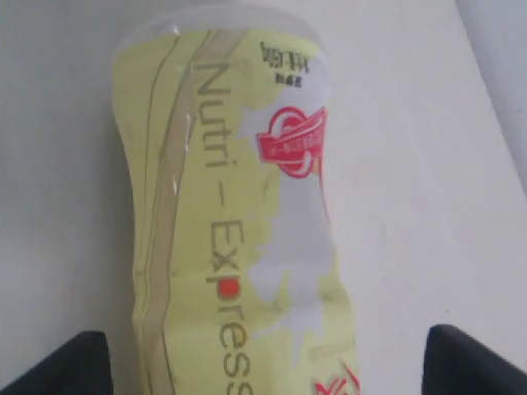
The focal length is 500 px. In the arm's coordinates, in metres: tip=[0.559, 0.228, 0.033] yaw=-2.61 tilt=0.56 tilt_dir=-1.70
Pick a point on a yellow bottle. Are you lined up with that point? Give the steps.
Yellow bottle: at (234, 256)
Spot straight below the gripper: (268, 366)
Error right in the image ≈ -0.008 m
Error up in the image ≈ 0.026 m
Image right, in the arm's axes = (cos(yaw), sin(yaw)) = (cos(-2.61), sin(-2.61)) = (-0.862, -0.507)
Image up, in the arm's axes = (-sin(yaw), cos(yaw)) = (0.507, -0.862)
Move = error right × image right + error up × image up = -0.008 × (-0.862, -0.507) + 0.026 × (0.507, -0.862) = (0.020, -0.018) m
New position = tip + move = (0.559, 0.228) + (0.020, -0.018) = (0.579, 0.210) m
Distance to move = √(0.020² + (-0.018)²) = 0.027 m
Lined up (within 0.02 m)? 0.027 ≥ 0.02, so no
